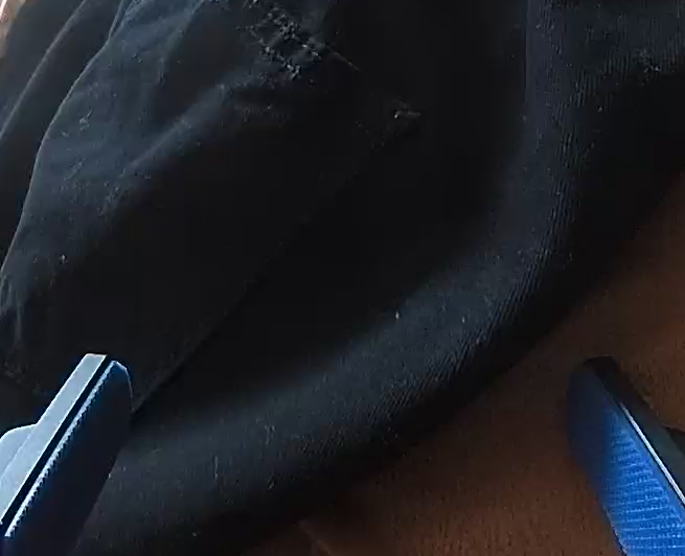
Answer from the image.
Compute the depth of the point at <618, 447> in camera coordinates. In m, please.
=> Around 0.095 metres.
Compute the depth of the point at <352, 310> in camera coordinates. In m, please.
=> Around 0.135 metres.
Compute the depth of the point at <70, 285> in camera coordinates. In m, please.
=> Around 0.167 metres.
